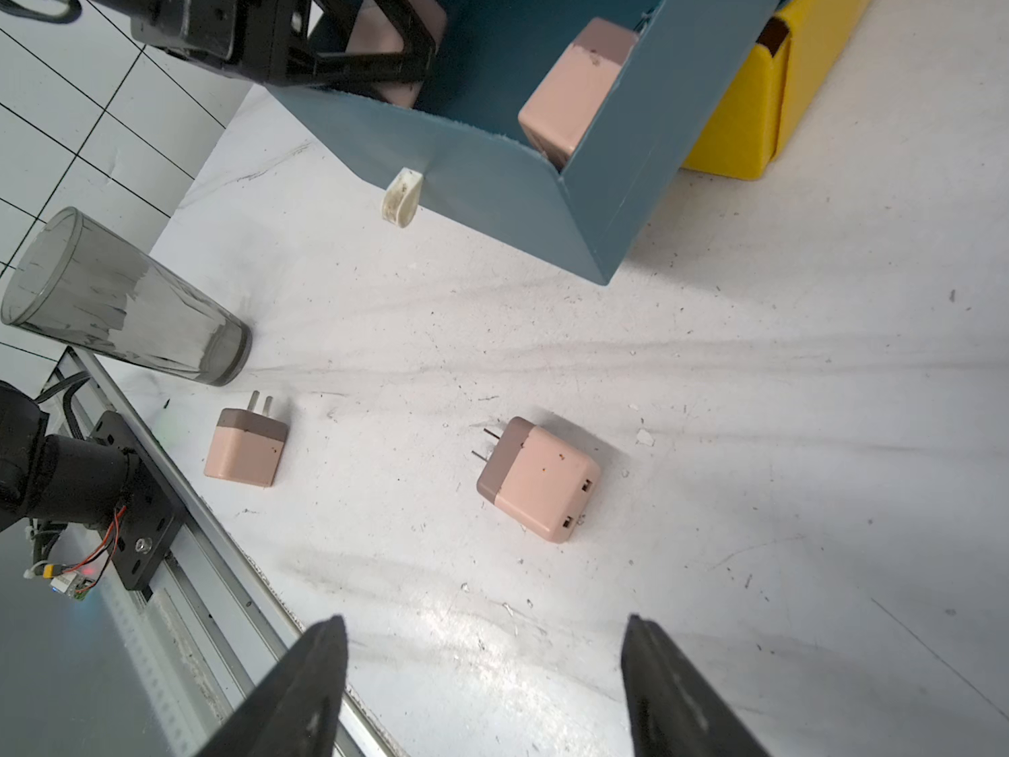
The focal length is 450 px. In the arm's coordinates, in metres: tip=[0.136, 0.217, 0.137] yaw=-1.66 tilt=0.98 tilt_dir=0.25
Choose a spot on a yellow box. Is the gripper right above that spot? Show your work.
Yellow box: pixel (743, 109)
Spot straight below the gripper: (616, 632)
Gap right in the picture ≈ 0.090 m
Gap up in the picture ≈ 0.196 m
Picture right, in the arm's axes = (cos(yaw), sin(yaw)) = (cos(-1.66), sin(-1.66)) = (-0.089, -0.996)
Picture up, in the arm's axes = (-sin(yaw), cos(yaw)) = (0.996, -0.089)
Move = gap right * picture right + gap up * picture up = 0.090 * (-0.089, -0.996) + 0.196 * (0.996, -0.089) = (0.187, -0.107) m
Target = tip + move = (0.136, 0.217) + (0.187, -0.107) = (0.323, 0.110) m
Length of the move = sqrt(0.187^2 + (-0.107)^2) = 0.215 m
Lined up (within 0.02 m)? 0.215 >= 0.02, so no
